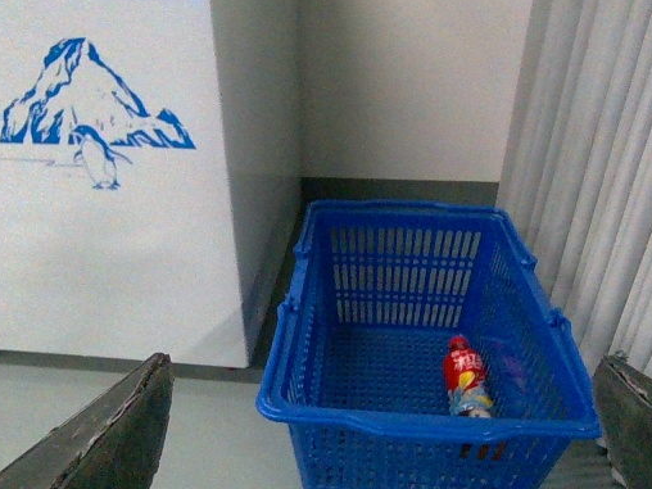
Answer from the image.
> Estimate the distance between the camera and the drink near (x=466, y=377). (in millimeters)
~707 mm
> I'd like to know which is nearer the camera: pixel (x=546, y=99) or pixel (x=146, y=94).
pixel (x=146, y=94)
> camera to pixel (x=300, y=316) distance pls
(in millimeters)
~620 mm
